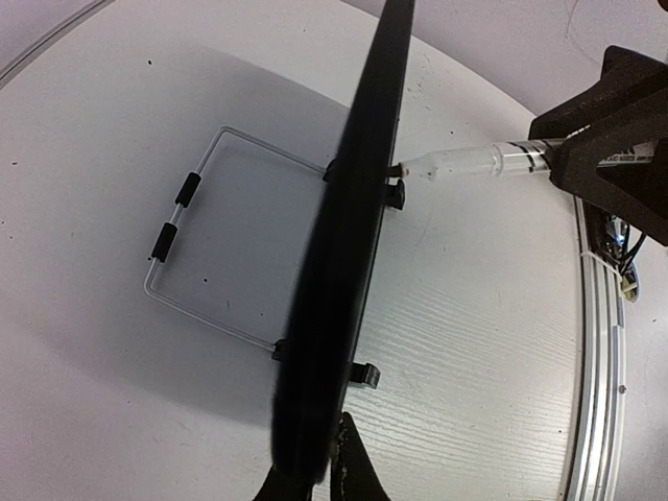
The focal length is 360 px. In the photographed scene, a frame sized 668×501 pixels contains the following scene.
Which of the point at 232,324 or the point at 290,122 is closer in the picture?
the point at 232,324

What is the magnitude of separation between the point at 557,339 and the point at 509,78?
43.6cm

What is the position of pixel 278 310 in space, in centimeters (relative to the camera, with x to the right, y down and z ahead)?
(-3.3, 4.7, 24.5)

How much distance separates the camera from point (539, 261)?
0.35 meters

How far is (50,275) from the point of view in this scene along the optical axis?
20.1 cm

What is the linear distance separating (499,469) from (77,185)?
0.42 m

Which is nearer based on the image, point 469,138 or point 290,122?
point 290,122

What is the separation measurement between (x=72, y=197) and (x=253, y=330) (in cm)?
17.6

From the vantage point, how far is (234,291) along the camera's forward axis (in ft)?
0.79

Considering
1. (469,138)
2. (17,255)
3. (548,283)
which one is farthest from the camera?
(469,138)

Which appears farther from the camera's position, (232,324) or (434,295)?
(434,295)

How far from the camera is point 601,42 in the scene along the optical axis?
1.266 feet

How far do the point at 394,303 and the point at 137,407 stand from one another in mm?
203

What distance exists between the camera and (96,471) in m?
0.16

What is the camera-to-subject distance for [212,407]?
204mm

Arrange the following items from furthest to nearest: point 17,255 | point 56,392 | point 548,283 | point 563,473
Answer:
point 548,283, point 563,473, point 17,255, point 56,392

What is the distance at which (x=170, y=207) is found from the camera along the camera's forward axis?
0.25m

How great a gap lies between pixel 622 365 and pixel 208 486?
0.47 metres

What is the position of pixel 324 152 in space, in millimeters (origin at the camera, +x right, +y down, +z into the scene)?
(-1, -83, 318)

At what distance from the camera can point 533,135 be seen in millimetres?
97

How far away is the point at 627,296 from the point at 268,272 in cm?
49.9

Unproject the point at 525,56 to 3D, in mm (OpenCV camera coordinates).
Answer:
(330, -307, 465)

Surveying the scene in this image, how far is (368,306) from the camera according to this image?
0.880 feet
